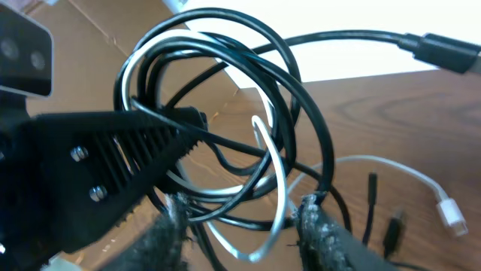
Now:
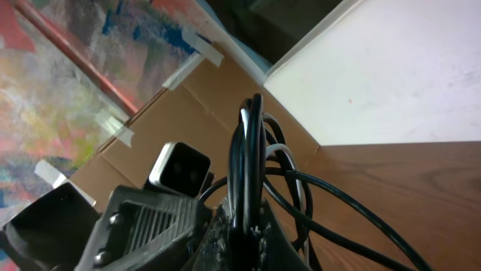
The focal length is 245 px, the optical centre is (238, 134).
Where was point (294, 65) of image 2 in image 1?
out of view
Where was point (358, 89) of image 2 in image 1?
[282, 17]
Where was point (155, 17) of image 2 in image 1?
out of view
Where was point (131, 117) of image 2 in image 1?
out of view
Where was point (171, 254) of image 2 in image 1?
moved
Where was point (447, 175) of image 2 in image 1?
[356, 106]
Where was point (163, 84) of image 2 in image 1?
out of view
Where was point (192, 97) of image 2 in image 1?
[83, 18]
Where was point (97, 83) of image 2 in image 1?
out of view
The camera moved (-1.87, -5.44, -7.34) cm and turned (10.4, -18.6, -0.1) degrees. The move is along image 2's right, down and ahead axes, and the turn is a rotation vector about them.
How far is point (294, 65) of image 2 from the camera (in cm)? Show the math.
Same point in image 1: out of view, so can't triangulate
Estimated depth ≈ 73.1 cm
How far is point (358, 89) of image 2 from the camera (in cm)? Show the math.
Same point in image 1: (282, 17)
Lens distortion: small
Without the rotation = (282, 17) rotated by (-10.4, 18.6, 0.1) degrees = (366, 58)
Disparity in y = 58 − 89 = -31 px
Pixels from centre = 58 − 134 = -76 px
Depth = (focal length × move down − pixels from centre × move ahead) ÷ disparity = (245 × (-5.44) − (-76) × (-7.34)) ÷ (-31) = (-1332.8 − 557.84) ÷ (-31) = -1890.64 ÷ (-31) = 61.0 cm
